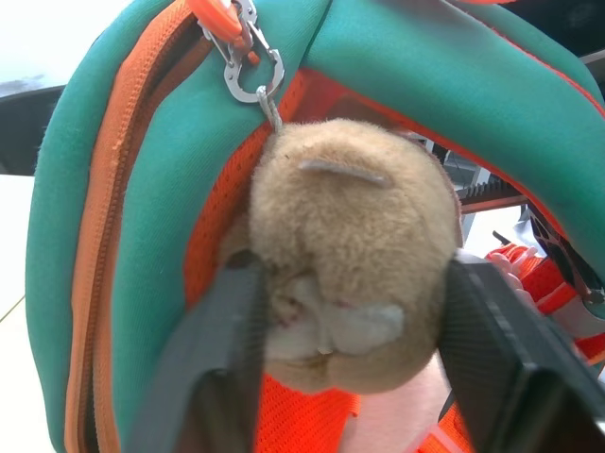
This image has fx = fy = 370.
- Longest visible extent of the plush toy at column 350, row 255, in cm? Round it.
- Roughly 7 centimetres
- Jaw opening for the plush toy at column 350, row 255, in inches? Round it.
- Roughly 2 inches
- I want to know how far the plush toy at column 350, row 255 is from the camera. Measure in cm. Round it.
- Roughly 8 centimetres
